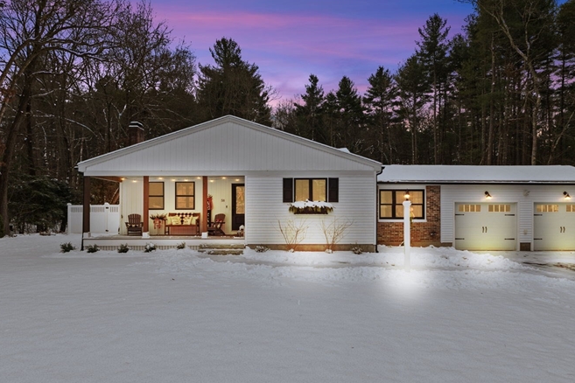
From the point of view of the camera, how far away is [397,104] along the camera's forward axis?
1379 inches

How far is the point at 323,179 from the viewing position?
49.9 feet

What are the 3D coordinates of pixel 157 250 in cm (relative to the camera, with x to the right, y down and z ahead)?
(-466, 213, 1434)

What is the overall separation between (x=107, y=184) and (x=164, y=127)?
5.03 meters

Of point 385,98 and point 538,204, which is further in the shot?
point 385,98

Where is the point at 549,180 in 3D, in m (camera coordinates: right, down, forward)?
(10.77, -0.43, 16.25)

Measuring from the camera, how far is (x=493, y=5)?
972 inches

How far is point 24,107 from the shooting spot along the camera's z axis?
2170cm

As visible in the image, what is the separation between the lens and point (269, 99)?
30256 mm

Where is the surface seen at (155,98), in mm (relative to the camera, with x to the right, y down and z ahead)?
(-8175, -5729, 25348)

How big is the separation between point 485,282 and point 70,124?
2759 cm

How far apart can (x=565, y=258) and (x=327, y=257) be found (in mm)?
8487

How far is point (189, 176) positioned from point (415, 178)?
29.9 feet

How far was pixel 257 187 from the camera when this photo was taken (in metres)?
15.2

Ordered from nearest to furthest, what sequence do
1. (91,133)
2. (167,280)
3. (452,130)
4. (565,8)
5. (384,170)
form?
(167,280)
(384,170)
(565,8)
(91,133)
(452,130)

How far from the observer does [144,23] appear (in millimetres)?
25490

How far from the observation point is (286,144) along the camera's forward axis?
15.1 m

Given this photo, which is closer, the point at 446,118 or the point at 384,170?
the point at 384,170

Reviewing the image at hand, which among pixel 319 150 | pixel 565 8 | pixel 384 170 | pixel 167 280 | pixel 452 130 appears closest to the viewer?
pixel 167 280

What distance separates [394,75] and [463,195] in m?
20.9

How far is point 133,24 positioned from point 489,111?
23.4m

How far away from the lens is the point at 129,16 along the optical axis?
25163 millimetres

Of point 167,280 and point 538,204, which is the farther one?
point 538,204
